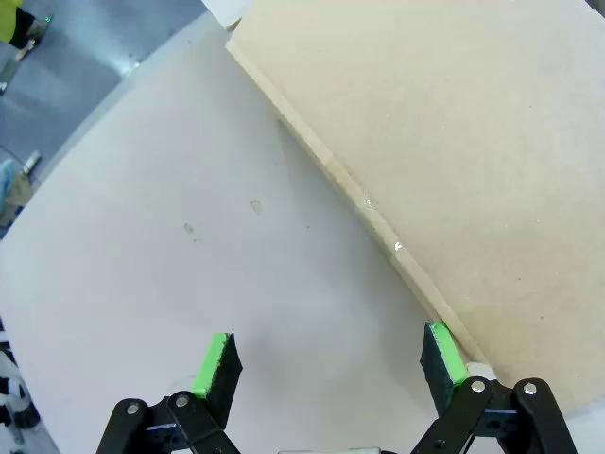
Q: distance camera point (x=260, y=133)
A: about 26.6 centimetres
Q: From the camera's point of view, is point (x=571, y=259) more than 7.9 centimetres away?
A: yes
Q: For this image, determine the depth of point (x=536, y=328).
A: about 11.2 centimetres
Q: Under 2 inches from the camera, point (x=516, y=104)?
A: no
